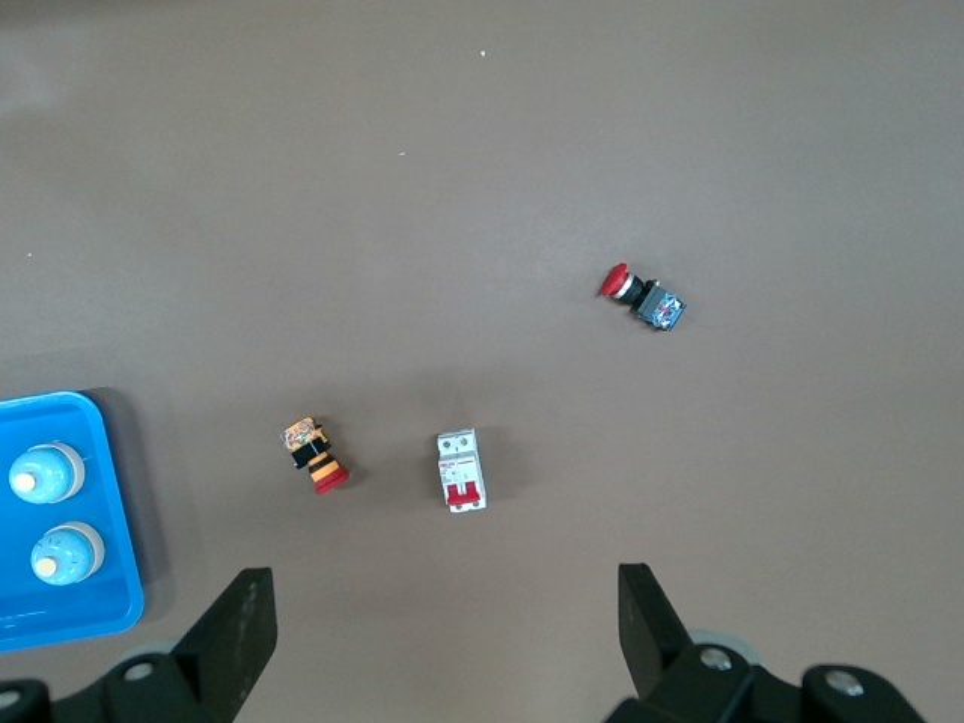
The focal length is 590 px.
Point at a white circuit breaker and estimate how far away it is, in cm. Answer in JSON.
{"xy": [460, 470], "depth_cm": 55.7}
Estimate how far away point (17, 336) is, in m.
0.613
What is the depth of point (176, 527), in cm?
63.2
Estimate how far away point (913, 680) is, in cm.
64.0
